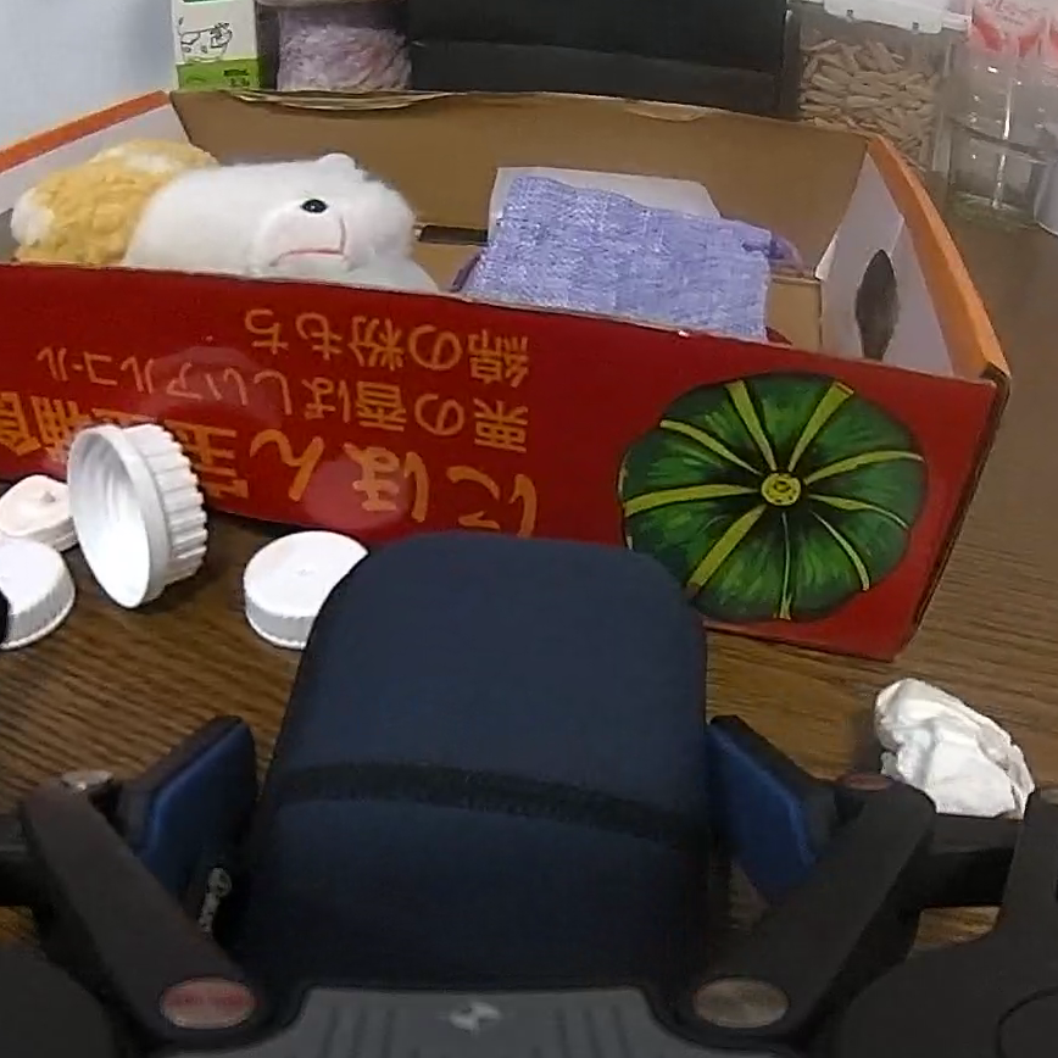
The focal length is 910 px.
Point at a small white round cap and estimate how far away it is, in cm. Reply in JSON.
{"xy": [290, 580], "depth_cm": 19.5}
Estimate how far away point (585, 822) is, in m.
0.114
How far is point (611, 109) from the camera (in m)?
0.342
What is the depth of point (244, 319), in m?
0.179
